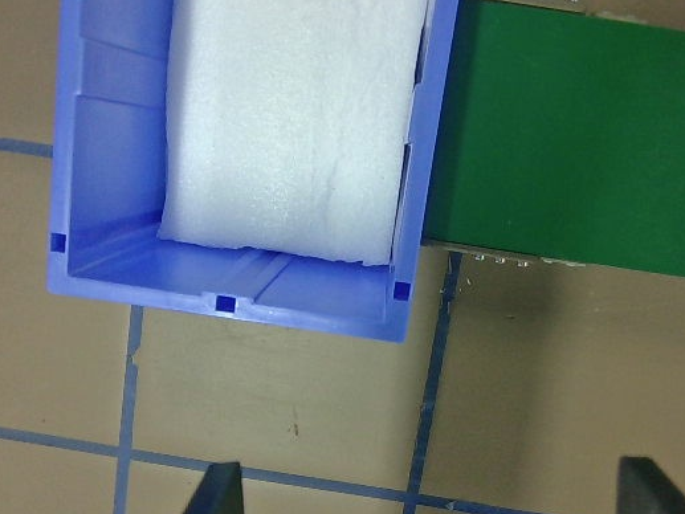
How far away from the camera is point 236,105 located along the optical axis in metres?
0.425

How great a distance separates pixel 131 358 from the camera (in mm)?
503

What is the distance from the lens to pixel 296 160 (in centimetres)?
42.8

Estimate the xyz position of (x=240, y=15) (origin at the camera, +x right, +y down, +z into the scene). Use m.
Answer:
(-0.068, -0.162, 0.415)

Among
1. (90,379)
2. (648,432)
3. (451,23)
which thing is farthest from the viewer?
(90,379)

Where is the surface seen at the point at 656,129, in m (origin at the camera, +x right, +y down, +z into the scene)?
(0.193, -0.079, 0.368)

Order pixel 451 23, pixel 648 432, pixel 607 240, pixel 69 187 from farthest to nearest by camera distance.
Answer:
pixel 648 432 > pixel 607 240 > pixel 69 187 > pixel 451 23

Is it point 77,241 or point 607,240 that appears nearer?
point 77,241

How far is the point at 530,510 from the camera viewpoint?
499mm

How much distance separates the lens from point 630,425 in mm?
479

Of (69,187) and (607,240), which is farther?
(607,240)

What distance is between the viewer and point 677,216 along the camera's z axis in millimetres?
375

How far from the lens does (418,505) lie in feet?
1.661

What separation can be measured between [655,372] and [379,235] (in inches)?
9.68

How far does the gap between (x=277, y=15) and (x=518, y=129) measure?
17.7 cm

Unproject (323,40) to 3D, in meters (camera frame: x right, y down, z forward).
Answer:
(-0.012, -0.145, 0.412)

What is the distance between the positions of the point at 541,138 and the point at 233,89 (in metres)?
0.207

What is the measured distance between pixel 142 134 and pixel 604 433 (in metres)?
0.413

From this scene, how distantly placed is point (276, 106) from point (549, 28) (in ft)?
0.600

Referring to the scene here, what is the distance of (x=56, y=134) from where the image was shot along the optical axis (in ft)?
1.095

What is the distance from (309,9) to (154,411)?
1.095 feet

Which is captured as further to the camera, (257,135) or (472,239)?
(257,135)

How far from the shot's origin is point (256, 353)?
0.493m
